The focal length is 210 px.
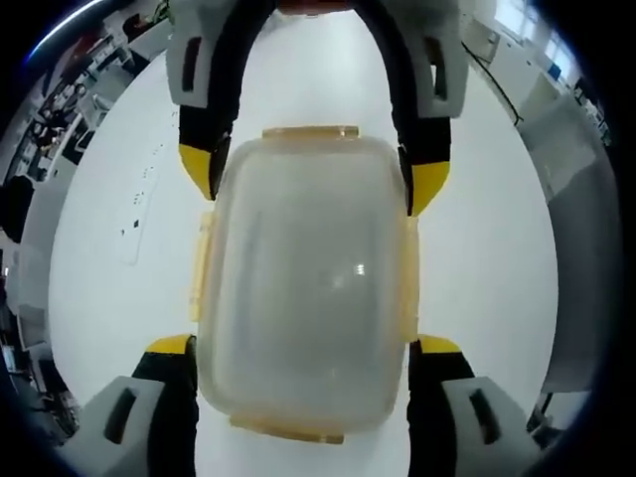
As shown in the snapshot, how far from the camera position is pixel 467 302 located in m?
0.14

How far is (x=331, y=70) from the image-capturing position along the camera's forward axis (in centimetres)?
24.5

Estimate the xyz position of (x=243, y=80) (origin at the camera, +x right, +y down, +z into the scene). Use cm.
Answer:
(-11.7, -26.8, 26.6)

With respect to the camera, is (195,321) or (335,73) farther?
(335,73)

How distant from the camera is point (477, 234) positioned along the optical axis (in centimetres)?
15.9

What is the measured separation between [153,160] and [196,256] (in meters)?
0.21

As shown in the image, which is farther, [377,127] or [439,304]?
[377,127]

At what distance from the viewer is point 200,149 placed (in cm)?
8.7

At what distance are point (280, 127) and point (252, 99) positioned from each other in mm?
89

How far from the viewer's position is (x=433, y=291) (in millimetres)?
152

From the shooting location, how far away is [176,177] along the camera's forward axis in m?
0.22

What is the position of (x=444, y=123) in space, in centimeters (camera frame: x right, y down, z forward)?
(5.4, -4.8, 6.4)

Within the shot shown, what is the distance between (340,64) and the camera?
24.9 cm

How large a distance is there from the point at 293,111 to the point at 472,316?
29.3 cm

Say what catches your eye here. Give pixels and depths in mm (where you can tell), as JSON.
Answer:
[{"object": "white bench", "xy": [488, 258], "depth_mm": 151}, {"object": "clear plastic container", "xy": [308, 283]}, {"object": "yellow latch", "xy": [202, 263]}]

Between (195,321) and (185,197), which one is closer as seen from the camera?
(195,321)

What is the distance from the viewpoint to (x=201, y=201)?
0.669 ft

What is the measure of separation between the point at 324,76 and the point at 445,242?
0.28m
